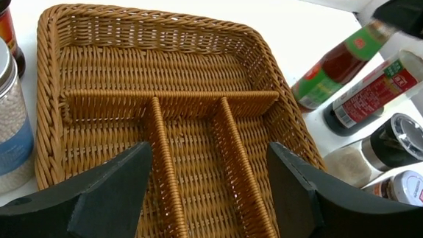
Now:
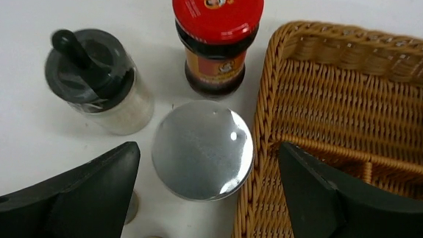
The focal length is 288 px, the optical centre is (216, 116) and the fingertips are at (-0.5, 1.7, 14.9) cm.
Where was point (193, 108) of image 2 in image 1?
out of view
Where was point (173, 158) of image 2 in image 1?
out of view
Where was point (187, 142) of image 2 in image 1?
out of view
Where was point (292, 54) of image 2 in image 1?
[72, 41]
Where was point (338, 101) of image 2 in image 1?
[127, 73]
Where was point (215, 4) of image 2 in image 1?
out of view
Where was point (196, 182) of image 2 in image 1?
out of view
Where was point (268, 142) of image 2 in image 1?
[59, 102]
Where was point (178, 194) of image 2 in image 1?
out of view
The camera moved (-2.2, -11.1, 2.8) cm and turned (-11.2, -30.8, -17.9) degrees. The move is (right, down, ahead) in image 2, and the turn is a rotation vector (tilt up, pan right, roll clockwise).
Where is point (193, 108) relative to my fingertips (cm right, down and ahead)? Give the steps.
Same point in image 1: out of view, so can't triangulate
Estimated depth: about 16.8 cm
Right of the camera = (x - centre x) * depth / focal length = (193 - 216) * 16.8 / 288 = -1.3 cm
Down from the camera = (y - centre y) * depth / focal length = (108 - 116) * 16.8 / 288 = -0.5 cm
Offset = (right, down, depth) - fingertips = (-1.3, -0.5, 16.8) - (-0.5, 1.7, 14.9) = (-0.8, -2.2, 1.9) cm
Between the fingers? no
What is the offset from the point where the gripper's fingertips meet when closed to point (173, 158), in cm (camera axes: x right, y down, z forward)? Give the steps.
Same point in image 1: out of view, so can't triangulate
Estimated depth: about 16.2 cm
Right of the camera = (x - centre x) * depth / focal length = (173 - 216) * 16.2 / 288 = -2.4 cm
Down from the camera = (y - centre y) * depth / focal length = (158 - 116) * 16.2 / 288 = 2.4 cm
Offset = (right, down, depth) - fingertips = (-2.4, 2.4, 16.2) - (-0.5, 1.7, 14.9) = (-1.9, 0.7, 1.3) cm
Between the fingers? maybe
